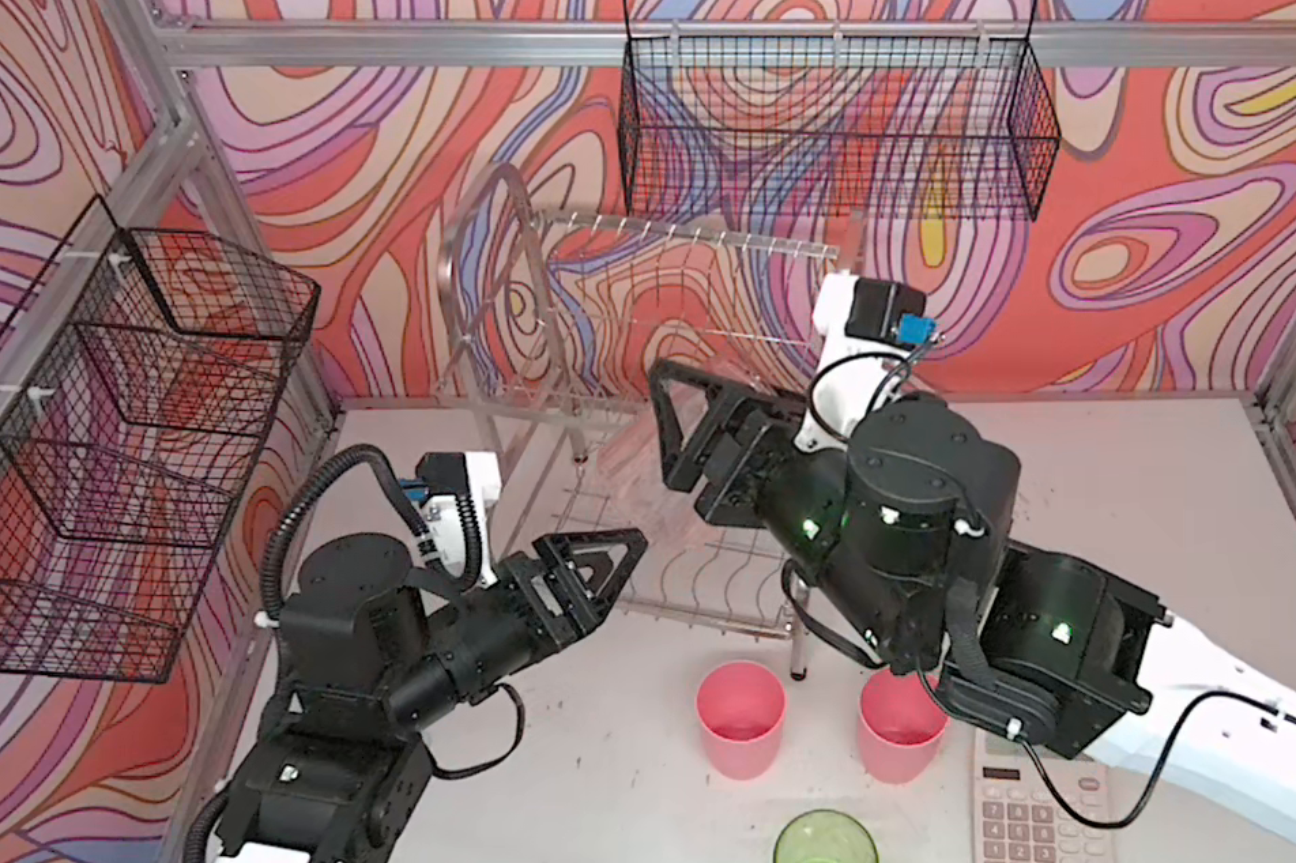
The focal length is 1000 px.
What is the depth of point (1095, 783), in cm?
90.1
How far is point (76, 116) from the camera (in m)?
0.833
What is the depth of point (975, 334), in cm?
122.1
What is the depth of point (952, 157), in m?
1.051
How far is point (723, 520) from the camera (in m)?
0.510
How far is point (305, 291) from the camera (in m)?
0.869
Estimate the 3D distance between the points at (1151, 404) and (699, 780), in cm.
75.8
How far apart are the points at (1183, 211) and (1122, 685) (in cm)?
82.2
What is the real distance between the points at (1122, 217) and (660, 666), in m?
0.691
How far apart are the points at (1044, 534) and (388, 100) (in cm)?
83.1
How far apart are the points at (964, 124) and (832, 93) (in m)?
0.150
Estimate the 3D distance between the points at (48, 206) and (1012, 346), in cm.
98.0
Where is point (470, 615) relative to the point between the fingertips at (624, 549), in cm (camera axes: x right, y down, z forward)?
-8.0, 3.5, -9.2
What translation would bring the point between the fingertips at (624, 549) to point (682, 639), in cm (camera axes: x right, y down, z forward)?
1.9, 10.1, 27.9
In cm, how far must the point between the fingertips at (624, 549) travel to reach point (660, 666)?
31.4
